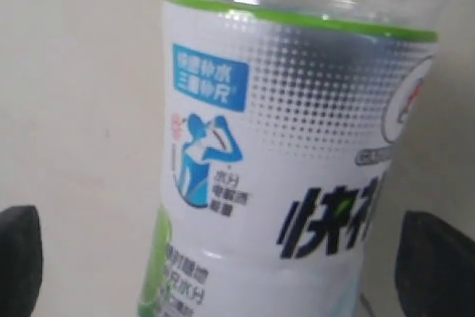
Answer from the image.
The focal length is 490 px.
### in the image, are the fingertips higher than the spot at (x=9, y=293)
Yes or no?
Yes

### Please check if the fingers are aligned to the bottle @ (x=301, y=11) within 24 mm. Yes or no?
No

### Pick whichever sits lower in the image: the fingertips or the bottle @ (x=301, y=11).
The fingertips

